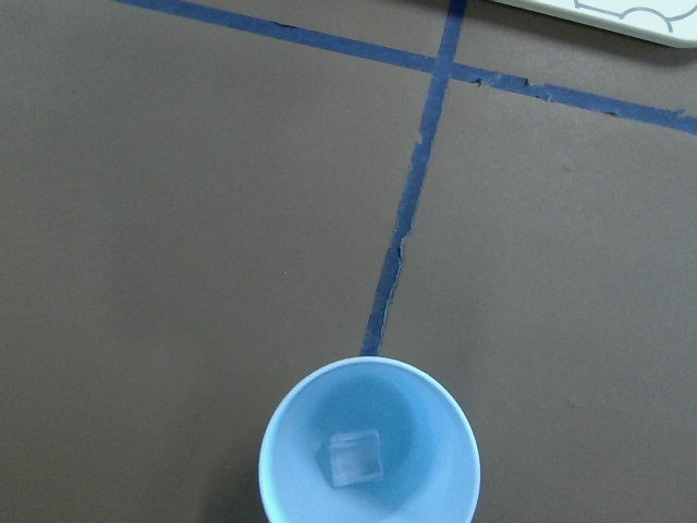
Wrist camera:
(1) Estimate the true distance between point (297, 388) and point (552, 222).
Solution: 168 millimetres.
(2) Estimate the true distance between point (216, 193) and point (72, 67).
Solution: 115 millimetres.
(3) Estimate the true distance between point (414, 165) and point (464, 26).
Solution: 88 millimetres.
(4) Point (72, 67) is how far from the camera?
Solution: 289 millimetres.
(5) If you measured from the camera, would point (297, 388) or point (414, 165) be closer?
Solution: Point (297, 388).
